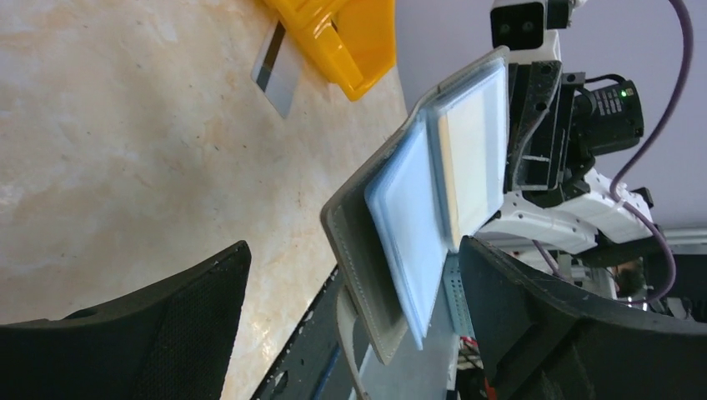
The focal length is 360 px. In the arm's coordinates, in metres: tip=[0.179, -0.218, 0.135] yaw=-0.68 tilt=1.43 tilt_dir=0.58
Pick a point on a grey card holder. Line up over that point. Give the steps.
Grey card holder: at (347, 221)
Where the gripper would land: (157, 268)
Gap right in the picture ≈ -0.023 m, ignoring height (the point only appears right of the landing spot because of the viewpoint)
Gap up in the picture ≈ 0.003 m
Picture right, in the arm's axes = (cos(yaw), sin(yaw)) = (cos(-0.68), sin(-0.68)) = (0.778, -0.629)
Picture up, in the arm's axes = (-sin(yaw), cos(yaw)) = (0.629, 0.778)
Move = gap right · picture right + gap up · picture up = -0.023 · (0.778, -0.629) + 0.003 · (0.629, 0.778) = (-0.016, 0.017) m
Goal = tip + move = (0.179, -0.218) + (-0.016, 0.017) = (0.163, -0.201) m
Distance to move = √((-0.016)² + 0.017²) = 0.023 m
Lined up before the move (within 0.02 m)? 0.023 ≥ 0.02, so no
